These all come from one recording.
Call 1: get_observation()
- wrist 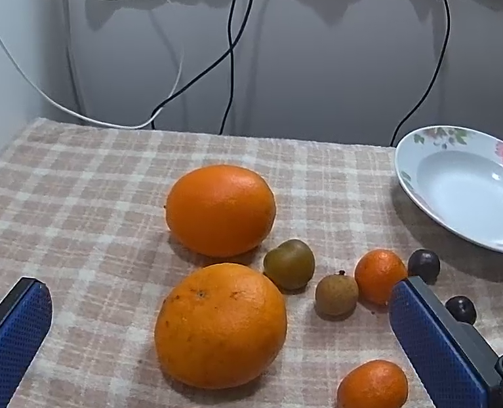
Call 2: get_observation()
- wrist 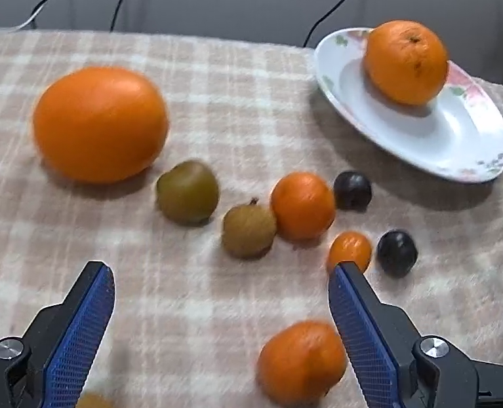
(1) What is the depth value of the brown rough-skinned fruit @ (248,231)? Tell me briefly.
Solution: I'd estimate 20.0 centimetres.
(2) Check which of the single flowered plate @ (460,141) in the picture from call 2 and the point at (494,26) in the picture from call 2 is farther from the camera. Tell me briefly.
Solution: It's the point at (494,26) in the picture from call 2.
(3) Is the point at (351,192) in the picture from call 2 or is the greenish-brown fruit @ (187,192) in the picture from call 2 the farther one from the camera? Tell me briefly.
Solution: The point at (351,192) in the picture from call 2 lies farther out.
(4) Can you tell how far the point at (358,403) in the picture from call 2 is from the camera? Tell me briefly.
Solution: Somewhere near 17.5 centimetres.
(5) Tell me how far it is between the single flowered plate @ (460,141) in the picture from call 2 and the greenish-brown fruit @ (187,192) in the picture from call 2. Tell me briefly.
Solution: Looks like 23.3 centimetres.
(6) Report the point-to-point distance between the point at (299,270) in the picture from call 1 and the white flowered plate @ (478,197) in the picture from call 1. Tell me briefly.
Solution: It comes to 20.8 centimetres.
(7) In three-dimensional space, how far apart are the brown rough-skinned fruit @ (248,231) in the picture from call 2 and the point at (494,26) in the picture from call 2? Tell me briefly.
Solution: approx 56.6 centimetres
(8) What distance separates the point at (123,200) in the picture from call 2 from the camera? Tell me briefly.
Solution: Depth: 21.7 centimetres.
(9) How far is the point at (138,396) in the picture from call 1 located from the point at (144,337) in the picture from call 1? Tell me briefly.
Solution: Somewhere around 4.0 centimetres.
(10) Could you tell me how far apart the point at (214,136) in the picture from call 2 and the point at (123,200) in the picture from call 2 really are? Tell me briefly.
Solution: Roughly 7.6 centimetres in a straight line.
